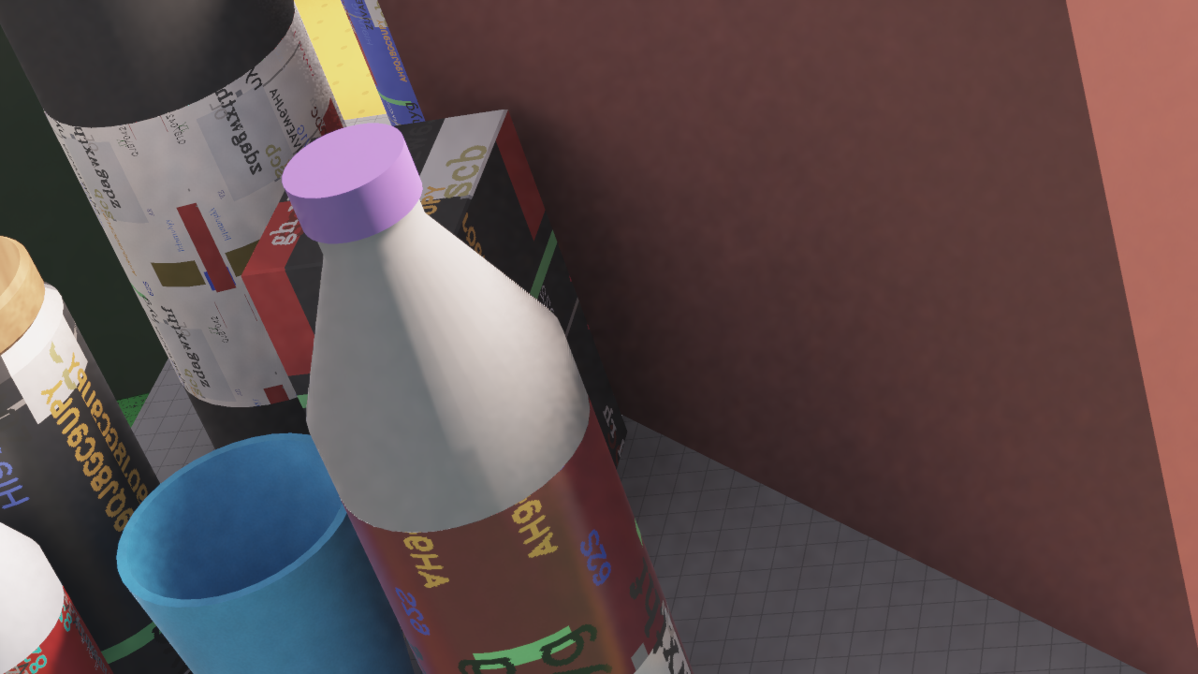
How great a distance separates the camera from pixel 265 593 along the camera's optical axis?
0.635 meters

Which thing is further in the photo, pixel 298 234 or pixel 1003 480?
pixel 298 234

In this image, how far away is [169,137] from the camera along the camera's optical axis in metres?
0.734

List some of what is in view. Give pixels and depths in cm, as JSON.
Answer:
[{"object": "bottle", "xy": [465, 438], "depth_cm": 55.5}]

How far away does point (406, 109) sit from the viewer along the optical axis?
85.2 centimetres

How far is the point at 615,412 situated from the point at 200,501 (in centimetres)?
15.3

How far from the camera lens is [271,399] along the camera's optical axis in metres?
0.794

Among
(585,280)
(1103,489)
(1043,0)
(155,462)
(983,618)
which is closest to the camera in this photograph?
(1043,0)

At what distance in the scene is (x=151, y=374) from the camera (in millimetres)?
2649

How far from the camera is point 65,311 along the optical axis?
0.703 metres

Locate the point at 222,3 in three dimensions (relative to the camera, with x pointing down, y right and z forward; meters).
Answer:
(-0.102, -0.116, 0.723)

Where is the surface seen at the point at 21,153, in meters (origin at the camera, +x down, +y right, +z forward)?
(-0.193, -0.608, 2.478)

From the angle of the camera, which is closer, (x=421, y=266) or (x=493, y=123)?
(x=421, y=266)

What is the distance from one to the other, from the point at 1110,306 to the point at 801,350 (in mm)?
140

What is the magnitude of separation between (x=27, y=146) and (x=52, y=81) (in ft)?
5.899

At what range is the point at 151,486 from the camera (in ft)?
2.412

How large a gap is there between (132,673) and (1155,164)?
0.369 meters

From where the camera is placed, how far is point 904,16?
1.799 feet
